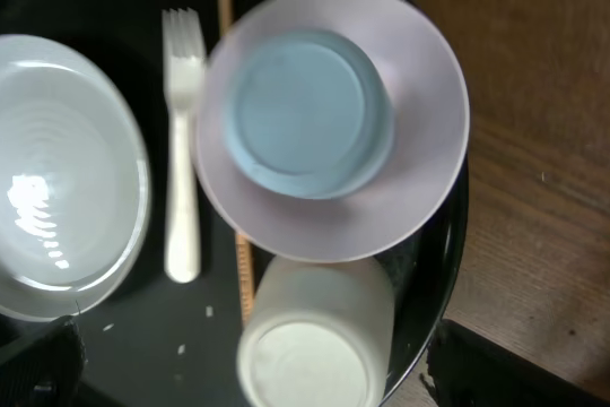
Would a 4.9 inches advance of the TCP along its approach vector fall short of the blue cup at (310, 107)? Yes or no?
no

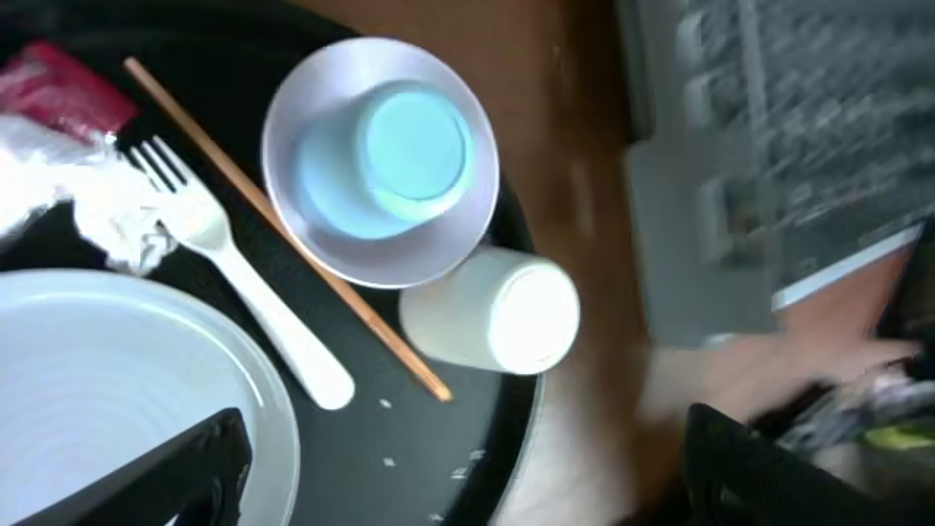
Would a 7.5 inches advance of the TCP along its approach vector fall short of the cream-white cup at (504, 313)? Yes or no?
no

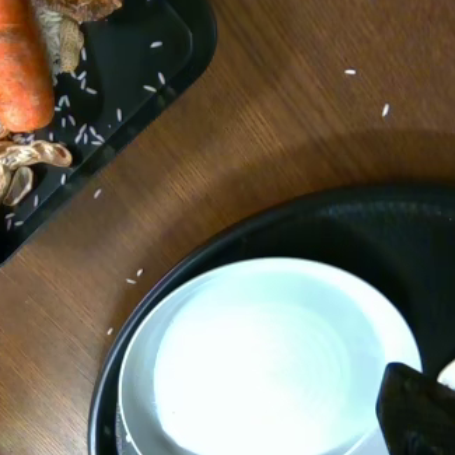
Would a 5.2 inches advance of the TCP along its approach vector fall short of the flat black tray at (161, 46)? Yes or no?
yes

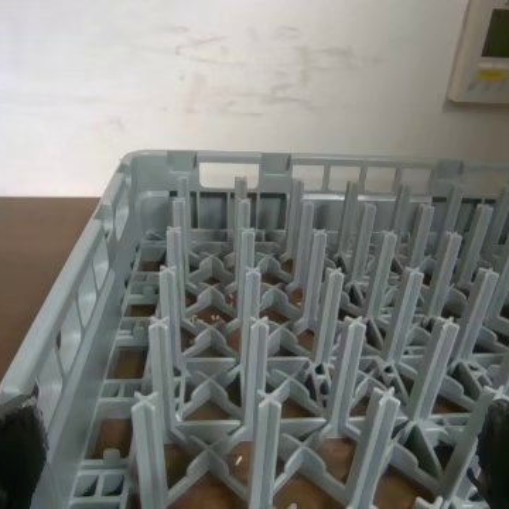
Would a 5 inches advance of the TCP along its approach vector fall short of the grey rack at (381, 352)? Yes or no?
yes

